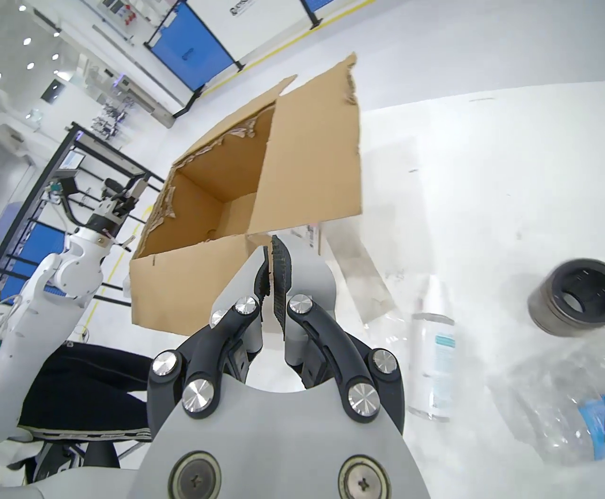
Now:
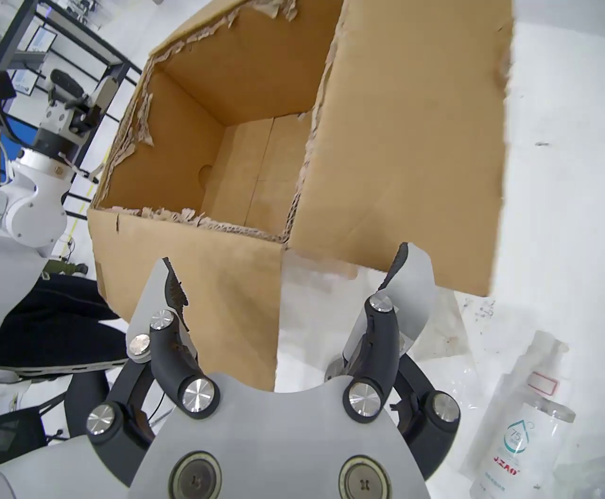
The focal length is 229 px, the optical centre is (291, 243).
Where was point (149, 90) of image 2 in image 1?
[172, 185]
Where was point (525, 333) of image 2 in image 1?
[427, 283]
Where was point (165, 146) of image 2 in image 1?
[182, 219]
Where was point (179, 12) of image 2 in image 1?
[186, 132]
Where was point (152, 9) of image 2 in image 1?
[164, 132]
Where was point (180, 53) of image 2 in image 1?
[192, 161]
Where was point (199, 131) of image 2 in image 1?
[206, 208]
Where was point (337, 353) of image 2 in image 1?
hidden
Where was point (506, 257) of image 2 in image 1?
[404, 239]
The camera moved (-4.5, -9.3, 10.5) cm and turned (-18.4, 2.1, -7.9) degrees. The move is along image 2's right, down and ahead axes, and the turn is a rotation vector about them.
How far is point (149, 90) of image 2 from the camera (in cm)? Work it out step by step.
Same point in image 1: (172, 185)
Lens distortion: too large to triangulate
Depth ≈ 30.8 cm
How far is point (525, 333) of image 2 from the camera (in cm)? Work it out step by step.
Same point in image 1: (427, 283)
Lens distortion: too large to triangulate
Depth ≈ 17.3 cm
